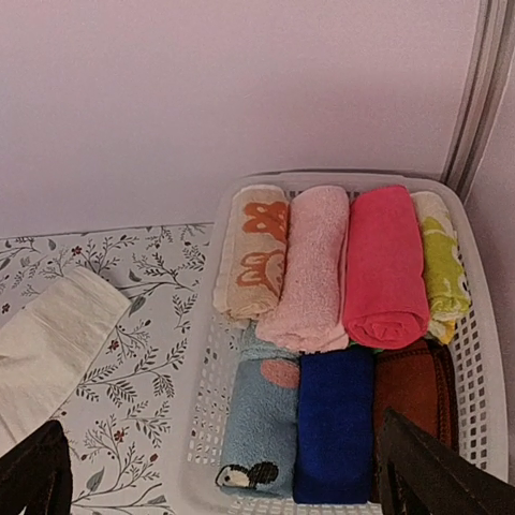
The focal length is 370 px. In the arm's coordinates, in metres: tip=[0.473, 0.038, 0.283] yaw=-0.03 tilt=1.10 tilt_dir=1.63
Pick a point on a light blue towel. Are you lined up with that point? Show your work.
Light blue towel: at (259, 445)
Going straight down, the gripper lands at: (268, 473)
Gap right in the image ≈ -0.007 m
Gap up in the image ≈ 0.025 m
Image right, in the arm's axes = (cos(yaw), sin(yaw)) = (cos(-0.03), sin(-0.03)) = (1.000, -0.030)
Image up, in the arm's axes = (-sin(yaw), cos(yaw)) = (0.030, 1.000)
Move = gap right × image right + gap up × image up = -0.007 × (1.000, -0.030) + 0.025 × (0.030, 1.000) = (-0.006, 0.025) m
Target = tip + move = (0.473, 0.038) + (-0.006, 0.025) = (0.467, 0.063) m
Length of the move = √((-0.006)² + 0.025²) = 0.026 m
Lined up (within 0.02 m)? 0.026 ≥ 0.02, so no
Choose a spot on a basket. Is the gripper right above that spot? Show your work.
Basket: at (194, 444)
Going straight down, the gripper lands at: (268, 473)
Gap right in the image ≈ -0.056 m
Gap up in the image ≈ 0.025 m
Image right, in the arm's axes = (cos(yaw), sin(yaw)) = (cos(-0.03), sin(-0.03)) = (1.000, -0.030)
Image up, in the arm's axes = (-sin(yaw), cos(yaw)) = (0.030, 1.000)
Move = gap right × image right + gap up × image up = -0.056 × (1.000, -0.030) + 0.025 × (0.030, 1.000) = (-0.055, 0.027) m
Target = tip + move = (0.473, 0.038) + (-0.055, 0.027) = (0.418, 0.065) m
Length of the move = √((-0.055)² + 0.027²) = 0.061 m
Lined up (within 0.02 m)? 0.061 ≥ 0.02, so no
